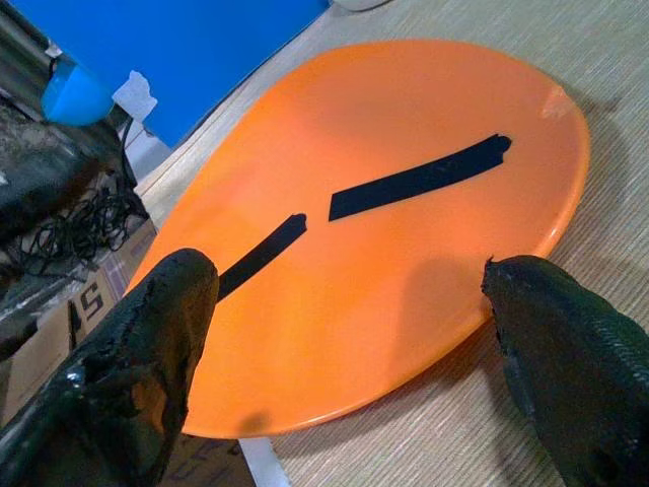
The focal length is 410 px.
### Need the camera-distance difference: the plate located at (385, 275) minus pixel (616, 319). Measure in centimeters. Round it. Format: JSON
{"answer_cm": 8}

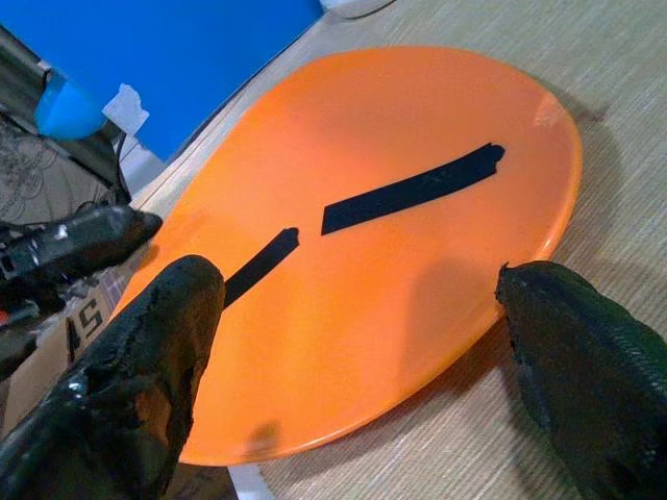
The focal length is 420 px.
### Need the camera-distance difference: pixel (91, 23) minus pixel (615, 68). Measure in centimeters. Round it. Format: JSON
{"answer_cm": 17}

